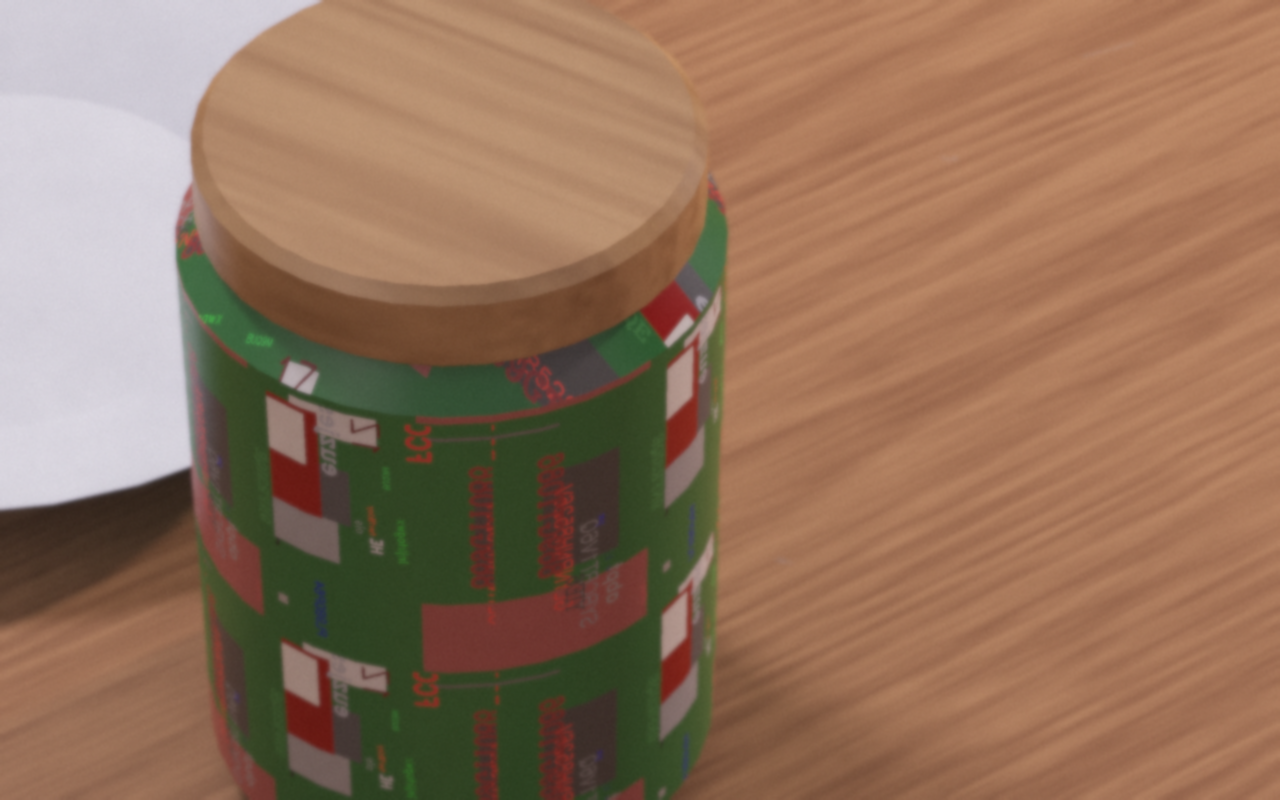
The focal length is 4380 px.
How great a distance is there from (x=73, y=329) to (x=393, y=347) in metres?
0.181

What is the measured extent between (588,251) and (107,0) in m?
0.250

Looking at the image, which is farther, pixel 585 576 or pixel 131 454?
pixel 131 454

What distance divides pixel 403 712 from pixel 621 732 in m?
0.036

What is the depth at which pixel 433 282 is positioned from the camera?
0.609m

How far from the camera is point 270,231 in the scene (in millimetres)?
617

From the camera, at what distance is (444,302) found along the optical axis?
60.8cm

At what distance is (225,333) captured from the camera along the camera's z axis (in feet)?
2.065

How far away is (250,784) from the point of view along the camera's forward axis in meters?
0.694

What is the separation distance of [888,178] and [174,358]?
141 mm

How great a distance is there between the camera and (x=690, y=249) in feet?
2.076

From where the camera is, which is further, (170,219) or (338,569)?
(170,219)

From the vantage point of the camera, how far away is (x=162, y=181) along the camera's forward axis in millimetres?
813

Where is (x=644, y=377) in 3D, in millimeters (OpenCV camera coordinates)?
(1, -3, 629)

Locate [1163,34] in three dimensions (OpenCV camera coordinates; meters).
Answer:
(0.102, -0.071, 0.856)

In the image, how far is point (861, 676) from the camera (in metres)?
0.726

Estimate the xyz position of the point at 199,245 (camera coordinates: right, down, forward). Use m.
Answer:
(-0.064, -0.023, 0.640)

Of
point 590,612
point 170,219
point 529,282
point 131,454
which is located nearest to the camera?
point 529,282

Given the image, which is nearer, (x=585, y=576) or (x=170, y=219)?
(x=585, y=576)

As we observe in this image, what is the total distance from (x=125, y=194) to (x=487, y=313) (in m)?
0.215

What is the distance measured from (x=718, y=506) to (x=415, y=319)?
87 mm

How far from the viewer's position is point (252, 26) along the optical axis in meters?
0.831

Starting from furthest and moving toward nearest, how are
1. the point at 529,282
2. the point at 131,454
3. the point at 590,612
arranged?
the point at 131,454 → the point at 590,612 → the point at 529,282
